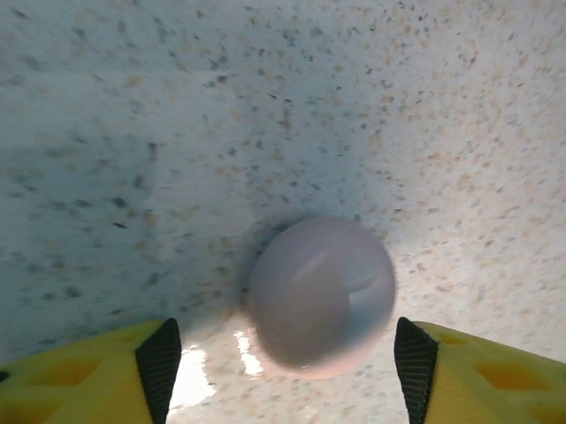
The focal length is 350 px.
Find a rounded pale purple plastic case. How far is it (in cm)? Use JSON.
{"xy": [321, 298], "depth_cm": 9.5}
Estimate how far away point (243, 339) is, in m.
0.107
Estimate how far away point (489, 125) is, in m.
0.154
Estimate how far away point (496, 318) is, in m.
0.173
